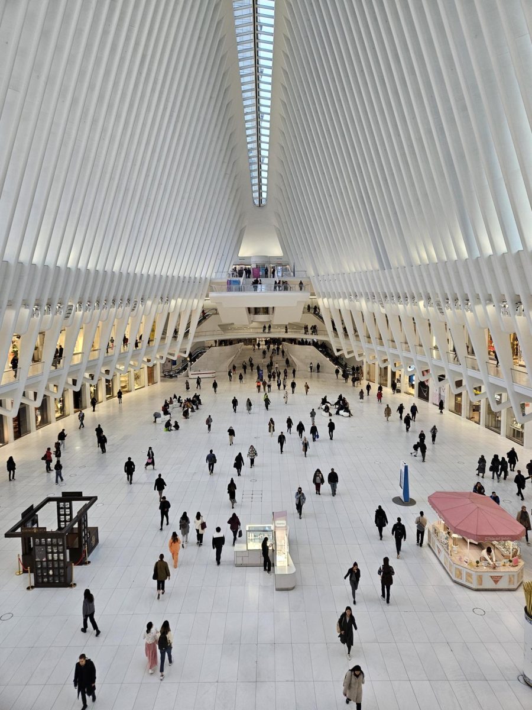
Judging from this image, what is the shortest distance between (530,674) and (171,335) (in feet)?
87.5

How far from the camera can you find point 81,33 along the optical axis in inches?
482

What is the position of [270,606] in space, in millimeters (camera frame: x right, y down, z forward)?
(84, 4780, 9375)

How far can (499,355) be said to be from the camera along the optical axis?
558 inches

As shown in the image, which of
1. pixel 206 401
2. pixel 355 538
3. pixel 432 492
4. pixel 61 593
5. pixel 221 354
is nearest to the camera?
pixel 61 593

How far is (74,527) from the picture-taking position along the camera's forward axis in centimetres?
1147

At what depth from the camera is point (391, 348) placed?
25938 millimetres

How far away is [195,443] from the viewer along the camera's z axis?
2081 cm

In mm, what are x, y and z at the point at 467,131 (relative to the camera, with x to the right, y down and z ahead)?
(4903, -5420, 11953)

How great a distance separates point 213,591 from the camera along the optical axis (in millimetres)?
9828

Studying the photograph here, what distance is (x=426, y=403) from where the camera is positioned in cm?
2908

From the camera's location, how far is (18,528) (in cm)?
1038

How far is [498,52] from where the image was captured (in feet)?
32.5

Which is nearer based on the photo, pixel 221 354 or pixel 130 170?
pixel 130 170

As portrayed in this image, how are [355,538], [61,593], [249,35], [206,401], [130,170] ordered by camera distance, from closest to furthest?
[61,593]
[355,538]
[130,170]
[249,35]
[206,401]

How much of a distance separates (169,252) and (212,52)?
32.0ft

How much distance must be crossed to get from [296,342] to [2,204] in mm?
36294

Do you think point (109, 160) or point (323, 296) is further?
point (323, 296)

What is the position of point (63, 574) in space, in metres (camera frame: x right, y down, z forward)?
(-4.16, 4.50, 10.12)

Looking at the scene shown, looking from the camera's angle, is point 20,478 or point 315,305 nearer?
point 20,478

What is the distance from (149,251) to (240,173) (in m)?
16.9

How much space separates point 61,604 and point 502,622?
8.24 m

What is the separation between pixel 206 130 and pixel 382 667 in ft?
82.9
